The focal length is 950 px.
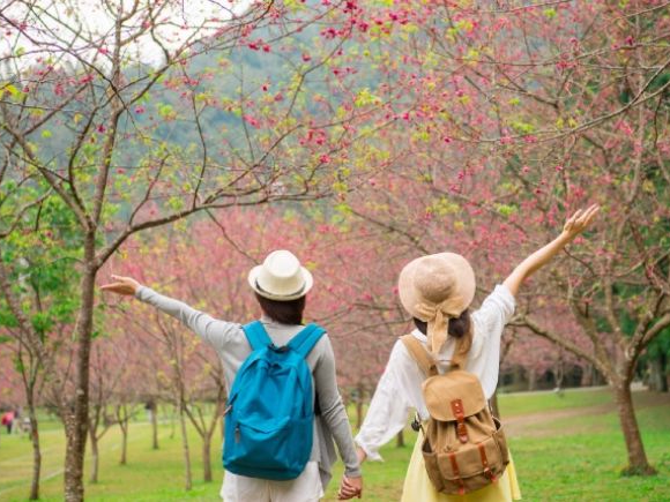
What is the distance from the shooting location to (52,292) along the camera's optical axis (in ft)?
65.9

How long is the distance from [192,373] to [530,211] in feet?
45.7

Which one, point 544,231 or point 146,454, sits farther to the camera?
point 146,454

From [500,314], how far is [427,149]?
8.90 metres

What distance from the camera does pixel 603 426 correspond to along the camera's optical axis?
27.5m

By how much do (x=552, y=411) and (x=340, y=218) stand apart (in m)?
22.7

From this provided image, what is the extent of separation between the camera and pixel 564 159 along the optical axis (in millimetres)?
7972

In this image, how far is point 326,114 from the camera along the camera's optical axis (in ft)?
41.6

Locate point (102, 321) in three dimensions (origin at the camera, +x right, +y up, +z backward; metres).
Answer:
(-5.33, -1.61, -21.71)

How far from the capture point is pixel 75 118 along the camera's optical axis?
310 inches

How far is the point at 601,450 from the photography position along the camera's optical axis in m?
18.2

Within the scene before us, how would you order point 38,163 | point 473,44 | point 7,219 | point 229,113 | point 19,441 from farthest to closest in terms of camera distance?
point 19,441, point 7,219, point 473,44, point 229,113, point 38,163

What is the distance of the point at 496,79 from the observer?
11098 millimetres

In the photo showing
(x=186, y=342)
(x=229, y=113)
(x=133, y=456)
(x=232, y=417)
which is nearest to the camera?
(x=232, y=417)

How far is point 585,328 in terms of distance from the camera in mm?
12490

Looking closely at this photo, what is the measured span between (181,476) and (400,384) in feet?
69.6

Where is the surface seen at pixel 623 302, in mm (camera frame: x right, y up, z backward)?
(4623, -834, -15132)

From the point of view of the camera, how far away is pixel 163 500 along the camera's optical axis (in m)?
13.4

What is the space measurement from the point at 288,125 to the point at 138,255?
12.6 metres

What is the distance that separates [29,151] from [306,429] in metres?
5.04

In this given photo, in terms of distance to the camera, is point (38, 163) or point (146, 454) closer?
point (38, 163)

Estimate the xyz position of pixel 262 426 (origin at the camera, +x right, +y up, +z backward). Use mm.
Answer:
(-280, -680, -3669)

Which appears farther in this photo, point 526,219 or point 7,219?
point 7,219
